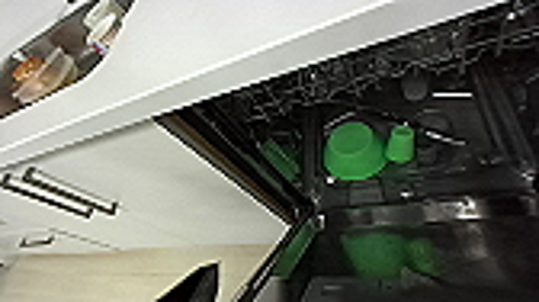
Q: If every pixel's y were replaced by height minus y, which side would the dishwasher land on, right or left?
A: right
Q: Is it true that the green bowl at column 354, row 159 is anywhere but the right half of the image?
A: no
